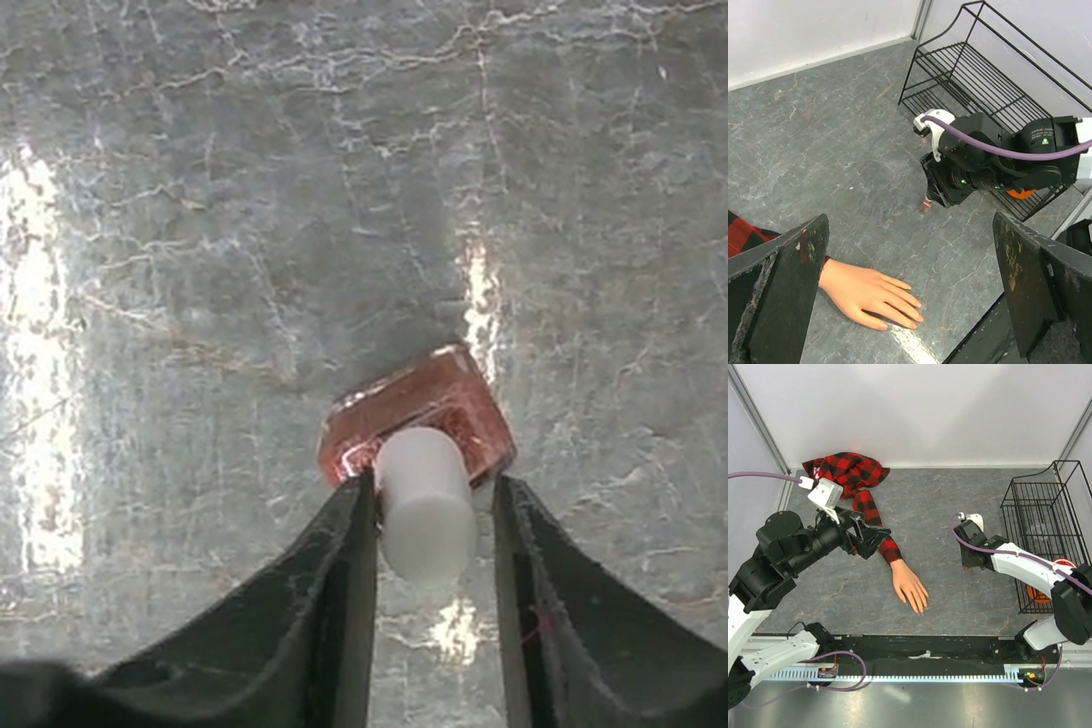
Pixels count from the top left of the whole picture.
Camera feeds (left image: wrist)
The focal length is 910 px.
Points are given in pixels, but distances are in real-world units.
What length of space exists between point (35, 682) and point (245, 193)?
0.159 metres

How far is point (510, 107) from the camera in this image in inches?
7.25

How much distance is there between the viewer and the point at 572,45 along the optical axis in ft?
0.594

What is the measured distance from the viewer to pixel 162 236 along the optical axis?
0.190 meters

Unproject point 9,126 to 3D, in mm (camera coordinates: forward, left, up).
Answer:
(185, 69, 47)

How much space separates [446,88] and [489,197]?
2.4 centimetres

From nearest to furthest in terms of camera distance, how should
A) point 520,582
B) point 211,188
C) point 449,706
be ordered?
point 520,582 < point 211,188 < point 449,706

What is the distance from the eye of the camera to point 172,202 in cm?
18.8

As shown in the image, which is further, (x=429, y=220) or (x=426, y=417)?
(x=429, y=220)

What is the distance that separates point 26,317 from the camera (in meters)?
0.194

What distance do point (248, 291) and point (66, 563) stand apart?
0.244 ft

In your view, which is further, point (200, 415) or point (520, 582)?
point (200, 415)

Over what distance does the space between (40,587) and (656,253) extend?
156mm

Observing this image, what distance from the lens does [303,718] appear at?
0.240 ft

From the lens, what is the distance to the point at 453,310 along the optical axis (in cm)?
19.4

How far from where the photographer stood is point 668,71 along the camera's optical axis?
0.598 feet

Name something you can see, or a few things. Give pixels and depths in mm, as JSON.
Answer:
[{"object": "bottle", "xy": [449, 408], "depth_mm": 165}]

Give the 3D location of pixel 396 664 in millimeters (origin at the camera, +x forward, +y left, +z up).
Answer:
(215, -8, -72)
